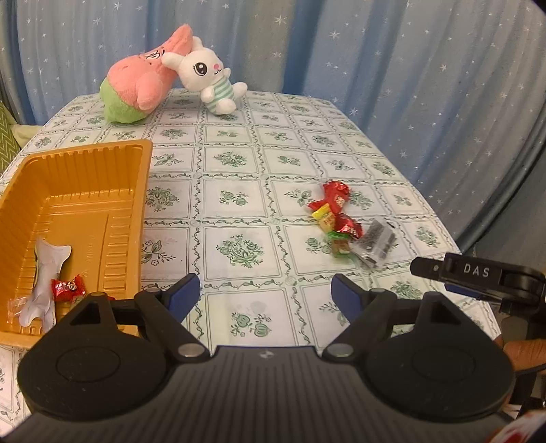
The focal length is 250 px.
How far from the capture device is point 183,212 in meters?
0.314

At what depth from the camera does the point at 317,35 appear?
24.61 inches

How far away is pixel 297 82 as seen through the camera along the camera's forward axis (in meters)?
0.744

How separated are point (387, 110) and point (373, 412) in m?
0.934

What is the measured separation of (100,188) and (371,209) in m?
0.412

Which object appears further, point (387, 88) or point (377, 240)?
point (387, 88)

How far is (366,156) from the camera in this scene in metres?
0.494

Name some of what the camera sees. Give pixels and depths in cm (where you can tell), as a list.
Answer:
- white rabbit plush [208,78]: 45.1 cm
- red candy [67,289]: 18.7 cm
- pink-and-green plush [137,85]: 37.5 cm
- white wrapper [44,283]
- orange plastic tray [85,164]: 28.1 cm
- blue starred curtain [375,51]: 65.2 cm

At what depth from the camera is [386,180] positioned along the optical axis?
17.64 inches

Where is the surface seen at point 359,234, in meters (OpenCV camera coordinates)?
(0.126, 0.025, 0.326)

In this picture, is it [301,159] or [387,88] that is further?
[387,88]

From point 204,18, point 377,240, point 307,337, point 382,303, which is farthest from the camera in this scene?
point 204,18

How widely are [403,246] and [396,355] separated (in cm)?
33.1

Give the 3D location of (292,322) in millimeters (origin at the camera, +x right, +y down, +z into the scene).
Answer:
(27, 107, 237)

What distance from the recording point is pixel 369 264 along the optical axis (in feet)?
0.962

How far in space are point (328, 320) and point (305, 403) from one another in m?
0.219

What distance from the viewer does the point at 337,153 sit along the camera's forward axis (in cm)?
48.0

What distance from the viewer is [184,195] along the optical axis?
0.334 metres
